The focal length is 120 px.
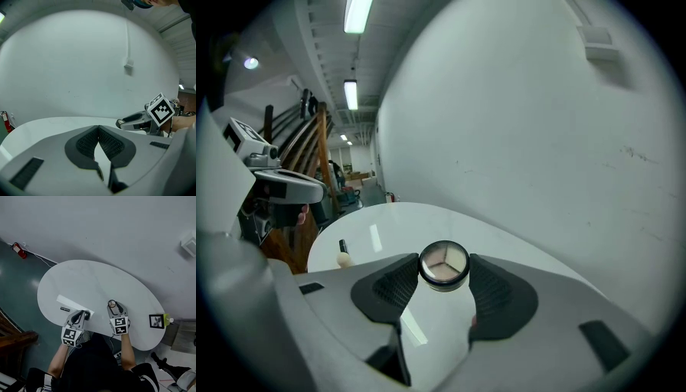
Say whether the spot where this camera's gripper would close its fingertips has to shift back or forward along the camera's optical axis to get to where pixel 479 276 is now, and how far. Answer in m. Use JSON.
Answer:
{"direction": "back", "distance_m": 0.028}

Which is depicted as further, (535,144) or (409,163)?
(409,163)

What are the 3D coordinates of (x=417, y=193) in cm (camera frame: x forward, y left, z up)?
(101.4, 23.9, 4.0)

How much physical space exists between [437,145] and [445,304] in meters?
0.695

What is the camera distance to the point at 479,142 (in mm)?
415

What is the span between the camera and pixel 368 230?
1.272 ft

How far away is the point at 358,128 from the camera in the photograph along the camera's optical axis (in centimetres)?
327.1

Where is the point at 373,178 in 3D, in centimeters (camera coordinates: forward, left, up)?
(435.4, 292.1, 79.1)

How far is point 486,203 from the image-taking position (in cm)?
44.7

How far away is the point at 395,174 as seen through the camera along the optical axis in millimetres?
1605

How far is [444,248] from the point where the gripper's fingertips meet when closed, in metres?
0.009

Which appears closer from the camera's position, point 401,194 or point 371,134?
point 401,194

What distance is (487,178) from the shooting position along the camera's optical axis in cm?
42.4

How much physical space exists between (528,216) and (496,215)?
0.121 m

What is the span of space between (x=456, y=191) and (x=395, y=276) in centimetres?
53.0

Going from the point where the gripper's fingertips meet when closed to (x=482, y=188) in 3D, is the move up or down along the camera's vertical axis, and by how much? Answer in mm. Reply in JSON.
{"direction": "up", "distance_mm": 89}

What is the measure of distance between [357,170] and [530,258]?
17.512 feet

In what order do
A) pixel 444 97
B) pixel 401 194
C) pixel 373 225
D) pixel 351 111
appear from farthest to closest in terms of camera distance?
pixel 351 111 > pixel 401 194 > pixel 444 97 > pixel 373 225

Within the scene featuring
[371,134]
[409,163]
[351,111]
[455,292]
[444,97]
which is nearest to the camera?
[455,292]

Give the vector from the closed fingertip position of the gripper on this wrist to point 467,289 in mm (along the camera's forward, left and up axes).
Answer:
(102, -55, -141)

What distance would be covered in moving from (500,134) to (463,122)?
0.192 m

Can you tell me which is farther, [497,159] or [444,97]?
[444,97]

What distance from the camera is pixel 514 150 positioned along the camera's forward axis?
0.317m

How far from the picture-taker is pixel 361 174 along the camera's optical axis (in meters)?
4.053

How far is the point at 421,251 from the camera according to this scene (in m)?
0.313

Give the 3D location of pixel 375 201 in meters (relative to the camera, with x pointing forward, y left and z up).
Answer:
(2.791, 1.811, -0.081)

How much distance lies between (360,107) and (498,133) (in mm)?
3619
